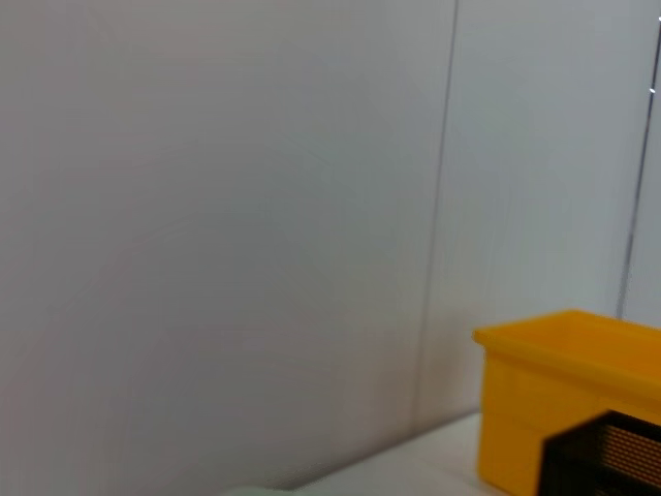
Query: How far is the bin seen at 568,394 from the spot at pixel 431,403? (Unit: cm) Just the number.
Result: 17.7
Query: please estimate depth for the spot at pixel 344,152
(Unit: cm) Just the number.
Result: 45.3
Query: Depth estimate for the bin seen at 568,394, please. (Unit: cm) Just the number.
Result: 41.6
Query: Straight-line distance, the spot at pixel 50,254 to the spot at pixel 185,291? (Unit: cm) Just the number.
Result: 8.4
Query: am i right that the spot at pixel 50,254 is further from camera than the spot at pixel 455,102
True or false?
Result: False
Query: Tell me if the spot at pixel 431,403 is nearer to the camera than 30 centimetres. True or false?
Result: False
